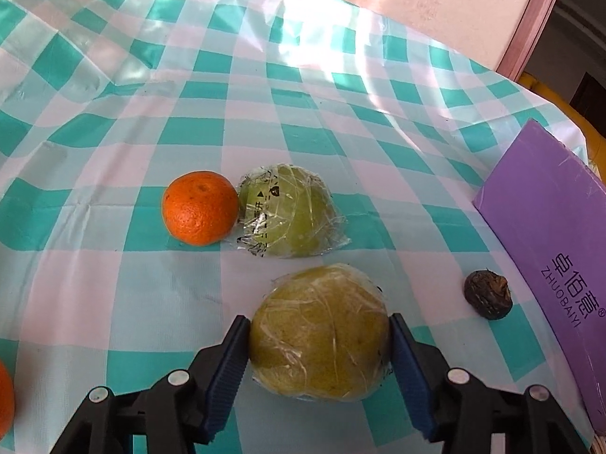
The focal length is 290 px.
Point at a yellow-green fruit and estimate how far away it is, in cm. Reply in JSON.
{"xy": [319, 331], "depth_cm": 9.9}
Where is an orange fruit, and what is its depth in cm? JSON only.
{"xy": [199, 204], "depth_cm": 13.1}
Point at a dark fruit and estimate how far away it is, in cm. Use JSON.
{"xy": [487, 291], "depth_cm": 17.0}
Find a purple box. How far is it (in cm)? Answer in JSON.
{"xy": [523, 194], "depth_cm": 22.3}
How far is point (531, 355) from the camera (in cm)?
16.9
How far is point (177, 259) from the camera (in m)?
0.141
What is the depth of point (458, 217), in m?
0.260
